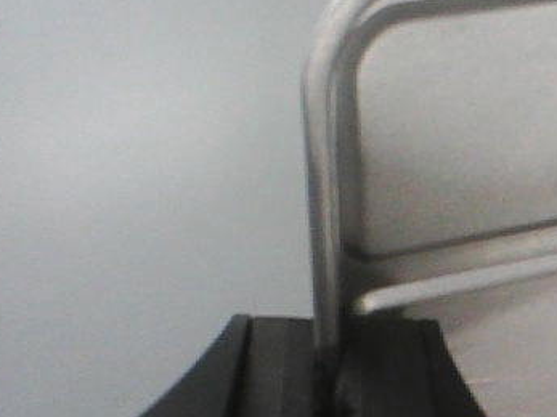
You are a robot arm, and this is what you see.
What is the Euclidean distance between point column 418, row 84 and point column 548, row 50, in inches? approx. 1.0 inches
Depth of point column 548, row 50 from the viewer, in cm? approx. 13.7 centimeters
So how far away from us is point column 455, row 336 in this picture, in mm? approx. 157 millimeters
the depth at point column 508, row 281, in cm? approx. 14.5 centimeters
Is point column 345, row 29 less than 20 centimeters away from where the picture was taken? yep
